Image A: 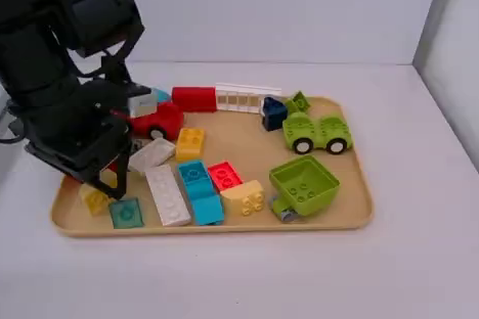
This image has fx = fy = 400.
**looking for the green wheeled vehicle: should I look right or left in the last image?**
Right

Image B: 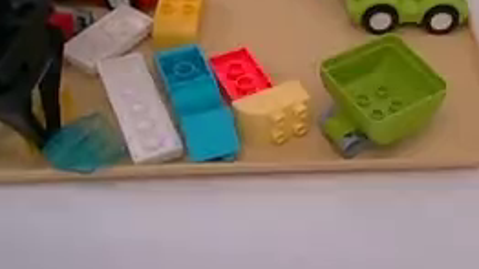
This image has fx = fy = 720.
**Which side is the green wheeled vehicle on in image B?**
Right

